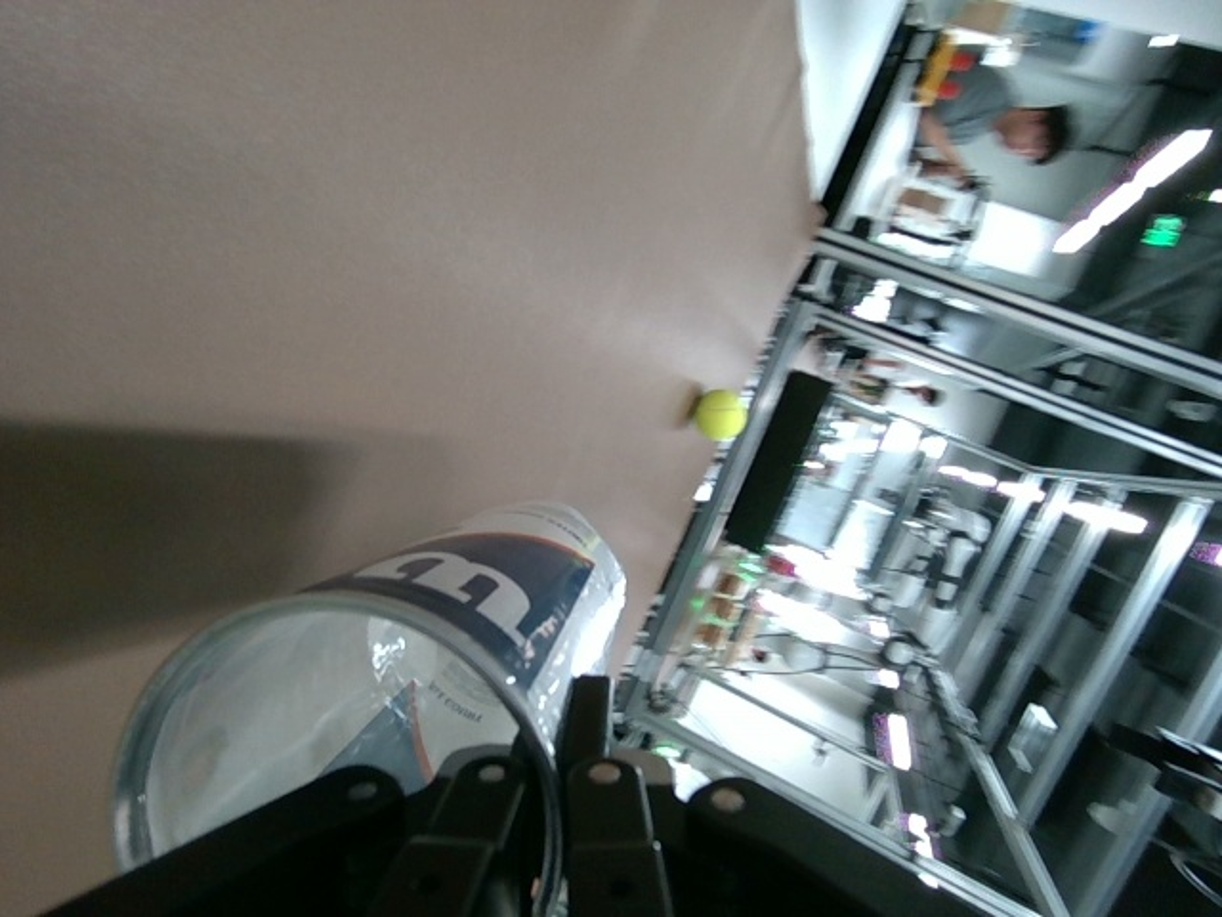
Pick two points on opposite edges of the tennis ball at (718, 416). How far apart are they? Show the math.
True span ≈ 6.4 cm
Edges: (703, 432), (738, 397)
Span in pixels = √((738 − 703)² + (432 − 397)²) = 49 px
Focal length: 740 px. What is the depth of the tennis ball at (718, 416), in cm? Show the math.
Depth = focal length × true span ÷ span in pixels = 740 × 6.4 ÷ 49 = 96.7 cm
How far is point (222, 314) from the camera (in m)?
0.23
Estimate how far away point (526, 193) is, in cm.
35.9
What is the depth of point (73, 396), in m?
0.19
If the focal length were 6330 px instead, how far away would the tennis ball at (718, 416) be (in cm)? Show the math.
Depth = focal length × true span ÷ span in pixels = 6330 × 6.4 ÷ 49 = 826.8 cm
